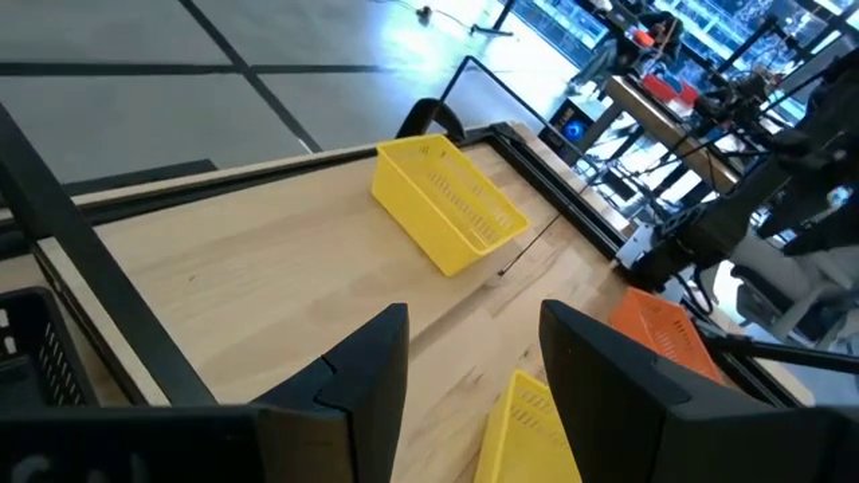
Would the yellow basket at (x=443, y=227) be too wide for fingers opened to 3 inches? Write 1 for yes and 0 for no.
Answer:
1
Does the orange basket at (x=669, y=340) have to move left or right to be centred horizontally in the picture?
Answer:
left
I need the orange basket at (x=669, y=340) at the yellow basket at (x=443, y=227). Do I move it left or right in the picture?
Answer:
left
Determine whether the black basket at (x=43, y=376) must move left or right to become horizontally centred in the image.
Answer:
right
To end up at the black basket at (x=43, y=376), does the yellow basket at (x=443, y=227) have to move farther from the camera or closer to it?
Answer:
closer
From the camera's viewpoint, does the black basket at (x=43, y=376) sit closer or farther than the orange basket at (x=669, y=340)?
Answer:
closer
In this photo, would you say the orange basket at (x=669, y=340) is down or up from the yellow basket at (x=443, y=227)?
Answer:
down
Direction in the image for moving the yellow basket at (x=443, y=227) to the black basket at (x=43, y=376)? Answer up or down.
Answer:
down
